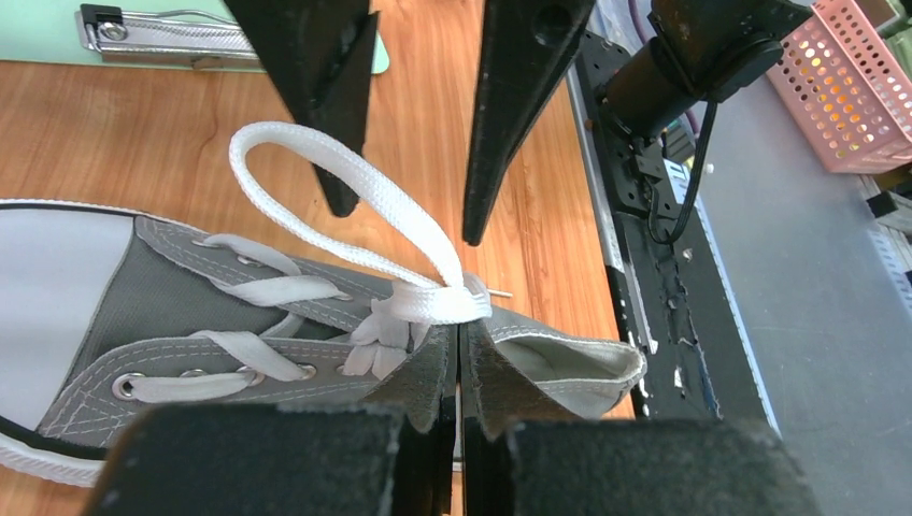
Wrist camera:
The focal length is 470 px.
Question: In a y-up frame laid over the photo, is the y component of the offset vector from the small grey sneaker @ (159, 312) toward the silver clip @ (156, 40) positive or negative?
Answer: positive

Question: To keep the small grey sneaker @ (159, 312) in view, which half of the photo should you cover, the right or left?
Answer: right

Question: Does the right side of the frame lie nearer to the small grey sneaker @ (159, 312) than the left side does?
Answer: no

Question: Would you be wrong to say the mint-green clipboard @ (39, 37) is in neither the centre nor the right of the picture?
Answer: no

Question: Moving the mint-green clipboard @ (39, 37) away from the photo's centre by pulling: which side is the puller on, right or left?
Answer: left

Question: Should the gripper head left in the camera's view if it wants to get sideways closer to the silver clip @ (156, 40)?
Answer: yes

